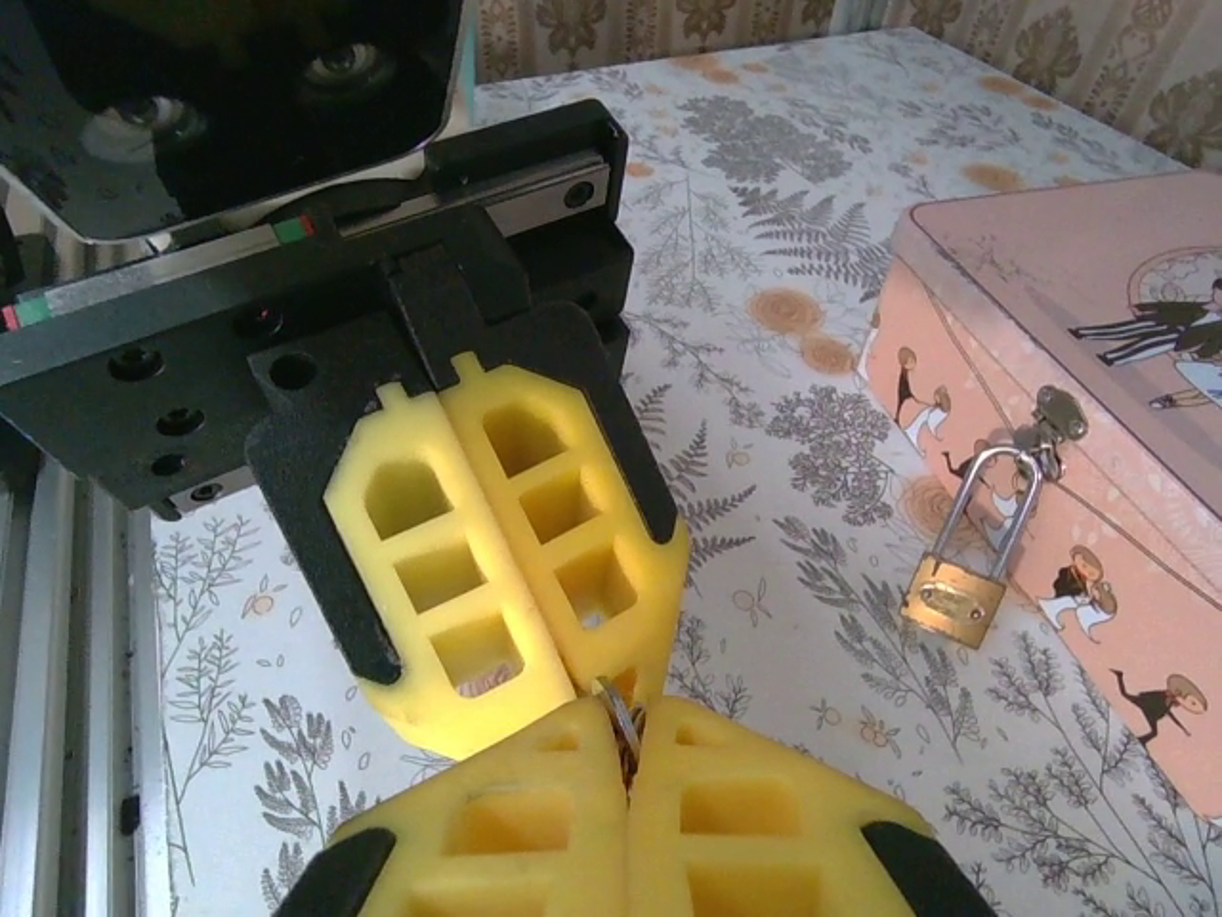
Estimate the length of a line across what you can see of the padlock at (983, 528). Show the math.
Real size ≈ 7.3 cm
Edges: (937, 634), (1019, 449)
Apparent size = √((1019 - 937)² + (634 - 449)²) = 202 px
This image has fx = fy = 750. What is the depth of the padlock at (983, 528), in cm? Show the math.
Depth = focal length · real size / apparent size = 750 · 7.3 / 202 = 27.1 cm
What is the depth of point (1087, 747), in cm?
25.0
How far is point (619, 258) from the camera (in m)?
0.145
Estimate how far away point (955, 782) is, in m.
0.241
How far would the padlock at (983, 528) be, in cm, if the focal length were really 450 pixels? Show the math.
Depth = focal length · real size / apparent size = 450 · 7.3 / 202 = 16.3 cm
